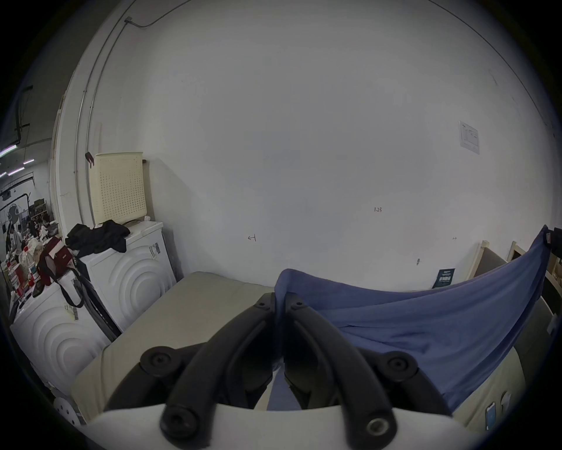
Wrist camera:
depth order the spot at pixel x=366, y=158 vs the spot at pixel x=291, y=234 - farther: the spot at pixel x=291, y=234
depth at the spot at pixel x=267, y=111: 67.7cm
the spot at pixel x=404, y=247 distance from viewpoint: 73.7cm
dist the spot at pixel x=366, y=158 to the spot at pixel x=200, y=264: 117.6cm
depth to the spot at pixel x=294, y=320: 7.9cm
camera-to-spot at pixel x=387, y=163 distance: 64.1cm
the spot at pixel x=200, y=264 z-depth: 104.2cm
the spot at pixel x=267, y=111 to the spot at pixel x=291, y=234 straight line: 62.6cm
